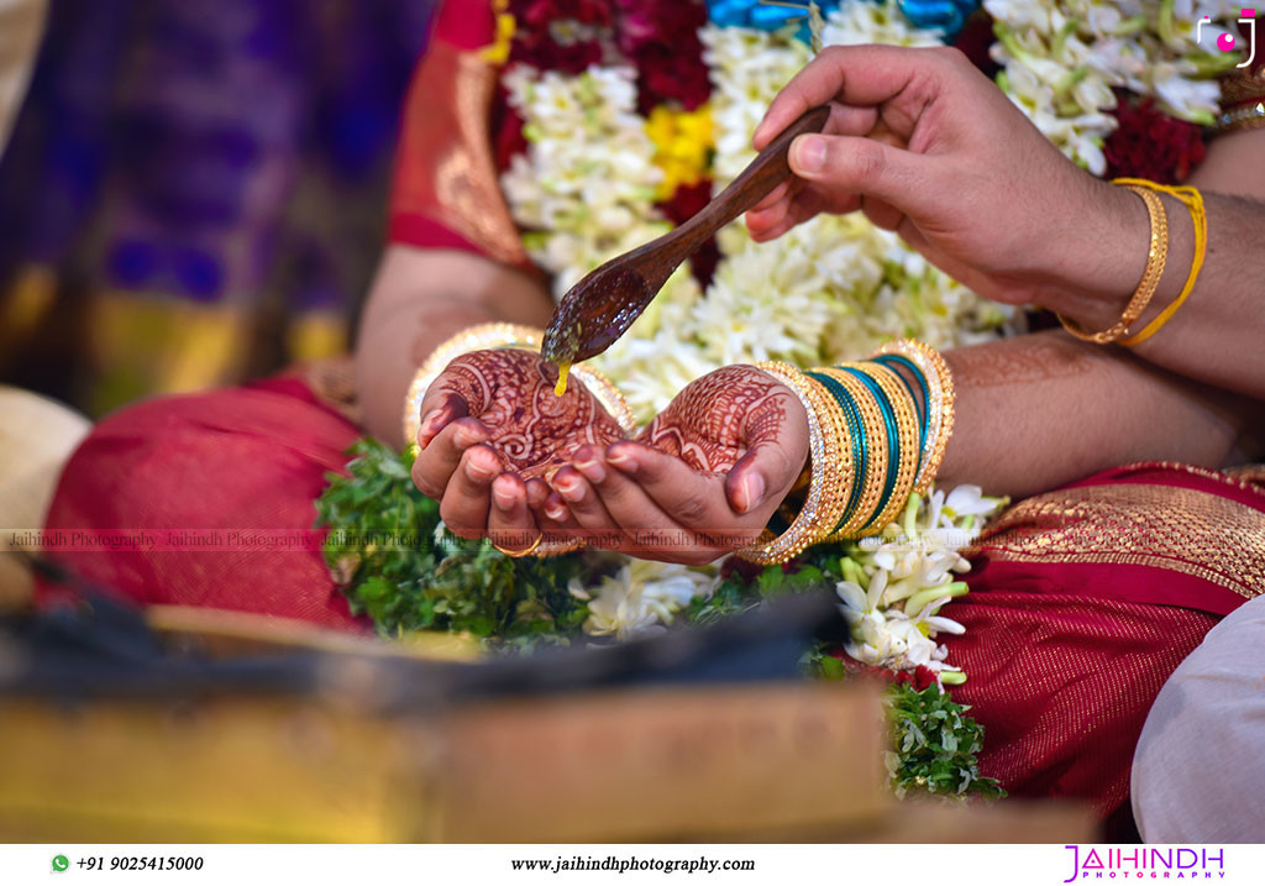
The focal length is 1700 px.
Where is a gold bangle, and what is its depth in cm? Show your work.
Location: (503, 341)
Edges: (419, 368), (609, 378)
Size in pixels = √((609 - 419)² + (378 - 368)²) = 190 px
Physical size ≈ 7.5 cm
Depth = focal length · physical size / size in pixels = 1700 · 7.5 / 190 = 67.1 cm
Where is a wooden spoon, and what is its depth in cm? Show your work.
Location: (660, 260)
Edges: (545, 358), (829, 110)
Size in pixels = √((829 - 545)² + (358 - 110)²) = 377 px
Physical size ≈ 13.2 cm
Depth = focal length · physical size / size in pixels = 1700 · 13.2 / 377 = 59.5 cm
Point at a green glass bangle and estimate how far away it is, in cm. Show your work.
Location: (890, 439)
Edges: (872, 527), (876, 381)
Size in pixels = √((876 - 872)² + (527 - 381)²) = 146 px
Physical size ≈ 5.3 cm
Depth = focal length · physical size / size in pixels = 1700 · 5.3 / 146 = 61.7 cm
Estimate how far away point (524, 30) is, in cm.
81.2
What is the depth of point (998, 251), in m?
0.644
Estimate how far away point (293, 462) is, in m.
0.716
